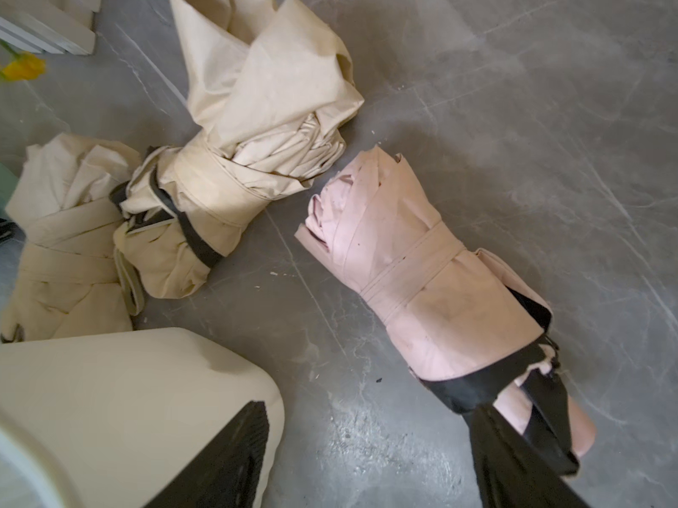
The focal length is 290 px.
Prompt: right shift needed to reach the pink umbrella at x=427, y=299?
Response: yes

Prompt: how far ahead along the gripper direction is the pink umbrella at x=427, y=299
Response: 5.9 cm

